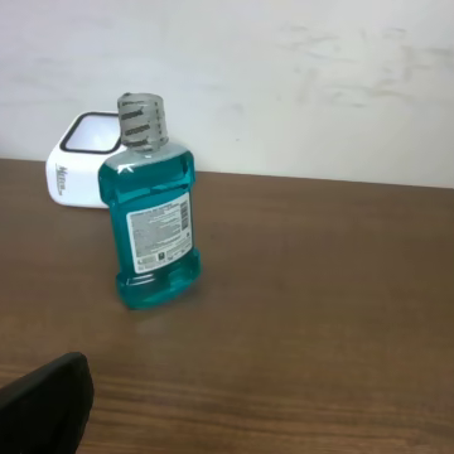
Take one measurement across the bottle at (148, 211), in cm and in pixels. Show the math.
Real size ≈ 17.4 cm
Endpoints: (141, 94), (154, 305)
Apparent size = √((154 - 141)² + (305 - 94)²) = 211 px
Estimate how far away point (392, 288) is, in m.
0.405
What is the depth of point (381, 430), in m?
0.268
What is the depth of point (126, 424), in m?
0.262
